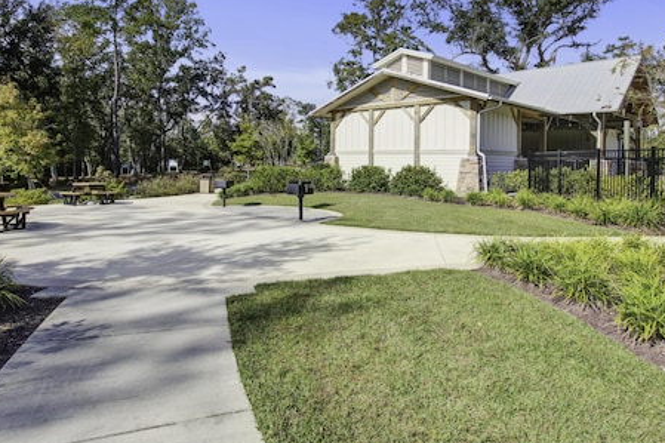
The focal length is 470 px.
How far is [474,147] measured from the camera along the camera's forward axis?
57.9 feet

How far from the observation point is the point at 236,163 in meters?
39.1

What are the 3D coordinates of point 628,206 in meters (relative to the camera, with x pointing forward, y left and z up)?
(10.38, -6.55, 0.35)

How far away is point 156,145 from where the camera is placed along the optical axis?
150ft

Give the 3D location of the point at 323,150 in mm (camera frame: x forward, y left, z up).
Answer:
(41630, 806, 6480)

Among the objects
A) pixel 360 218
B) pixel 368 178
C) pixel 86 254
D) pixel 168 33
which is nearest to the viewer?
pixel 86 254

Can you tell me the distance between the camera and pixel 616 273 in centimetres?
526

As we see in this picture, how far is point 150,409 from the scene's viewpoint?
293 centimetres

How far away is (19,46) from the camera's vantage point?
95.8 feet

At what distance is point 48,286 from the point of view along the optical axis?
18.3ft

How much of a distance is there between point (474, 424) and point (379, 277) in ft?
10.1

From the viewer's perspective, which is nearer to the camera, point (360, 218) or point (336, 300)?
point (336, 300)

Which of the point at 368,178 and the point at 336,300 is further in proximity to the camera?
the point at 368,178

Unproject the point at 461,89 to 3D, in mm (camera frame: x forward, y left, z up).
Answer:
(16960, -4760, 4897)

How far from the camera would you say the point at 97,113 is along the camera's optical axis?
1562 inches

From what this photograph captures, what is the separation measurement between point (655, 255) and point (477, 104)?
511 inches

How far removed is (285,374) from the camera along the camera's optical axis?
11.1 feet

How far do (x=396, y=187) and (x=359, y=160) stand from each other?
3.80m

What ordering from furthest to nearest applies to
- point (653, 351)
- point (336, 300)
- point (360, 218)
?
point (360, 218) > point (336, 300) > point (653, 351)

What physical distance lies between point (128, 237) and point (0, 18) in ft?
94.5

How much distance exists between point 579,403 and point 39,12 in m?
37.1

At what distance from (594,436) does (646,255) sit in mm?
3706
